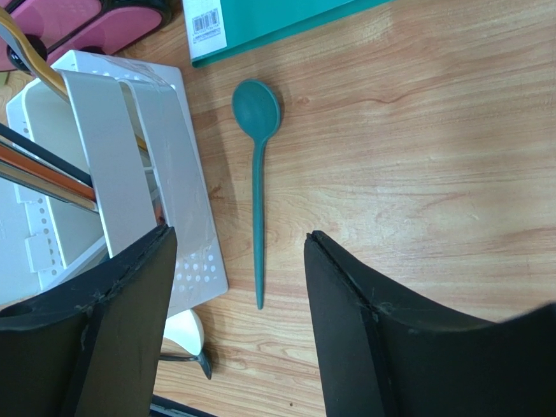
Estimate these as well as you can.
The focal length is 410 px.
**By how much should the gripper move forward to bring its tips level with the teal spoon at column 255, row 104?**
154 mm

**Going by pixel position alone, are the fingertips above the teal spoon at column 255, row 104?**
no

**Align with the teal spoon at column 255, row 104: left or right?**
right

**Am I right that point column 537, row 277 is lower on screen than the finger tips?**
yes

